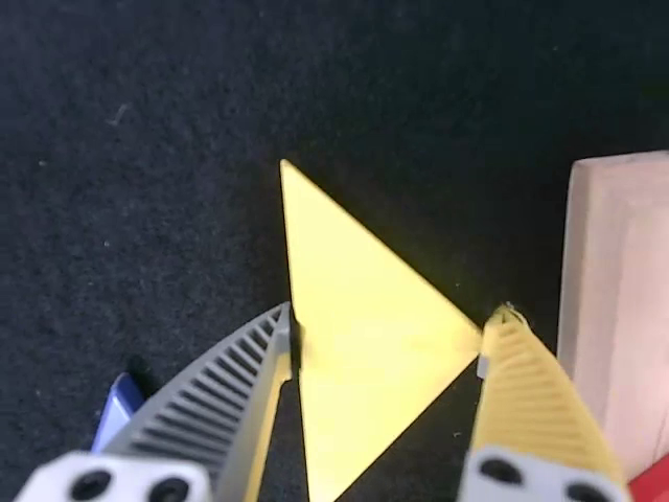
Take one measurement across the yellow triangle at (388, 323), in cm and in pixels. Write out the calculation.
Real size ≈ 3.9 cm
Edge pixels: (302, 331), (465, 317)
Size in pixels = √((465 - 302)² + (331 - 317)²) = 164 px
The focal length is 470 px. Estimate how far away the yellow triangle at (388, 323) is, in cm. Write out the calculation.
Distance = focal length × real size / size in pixels = 470 × 3.9 / 164 = 11.2 cm
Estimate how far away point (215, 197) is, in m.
0.106
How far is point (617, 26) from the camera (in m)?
0.093
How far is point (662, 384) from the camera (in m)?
0.112
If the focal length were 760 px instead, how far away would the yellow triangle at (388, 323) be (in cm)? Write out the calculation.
Distance = focal length × real size / size in pixels = 760 × 3.9 / 164 = 18.1 cm
